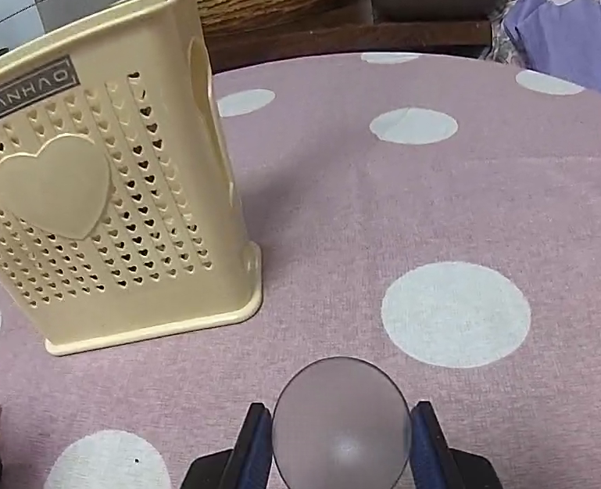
Of the pair pixel column 550, row 206 and pixel column 170, row 401, the one farther out is pixel column 550, row 206.
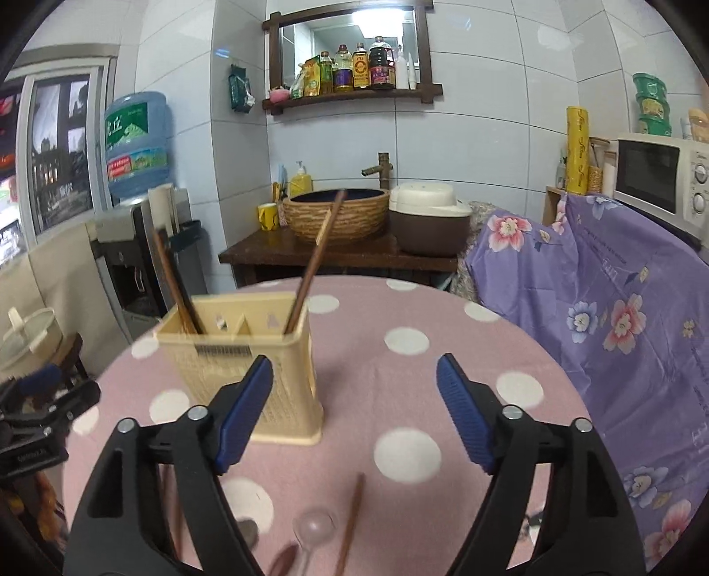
Of the pair pixel column 378, row 71 and pixel column 222, row 366, the one farther out is pixel column 378, row 71.
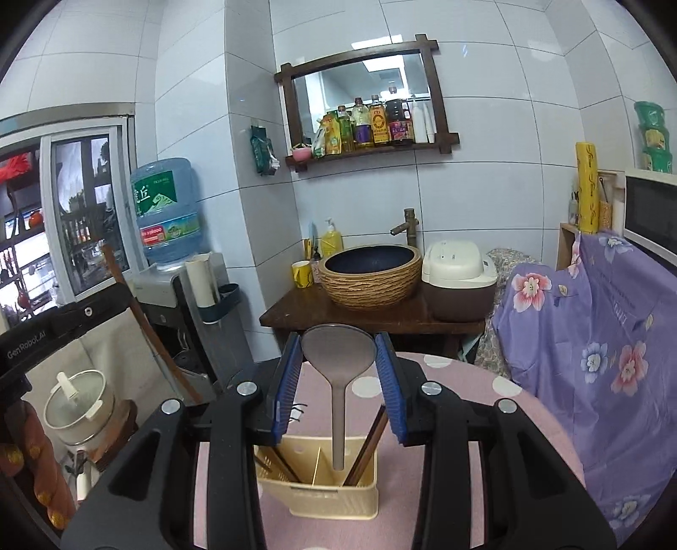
Of the pair pixel column 290, row 116 and pixel column 216, row 127, the one farther out is pixel column 290, row 116.
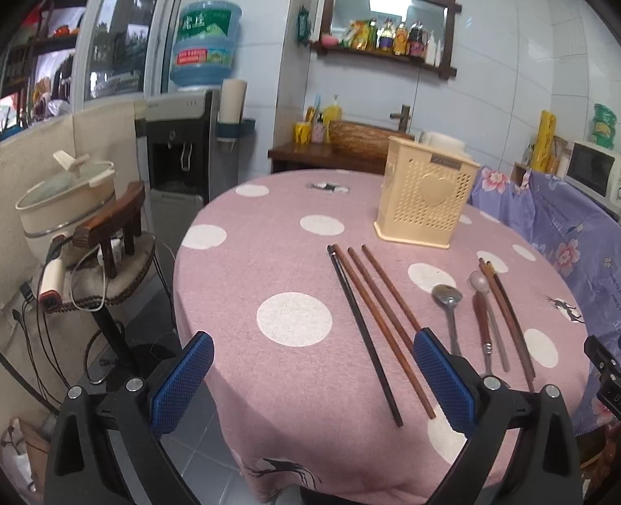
Of the pair pixel column 491, row 360 and pixel column 513, row 227, the one farther out is pixel column 513, row 227.
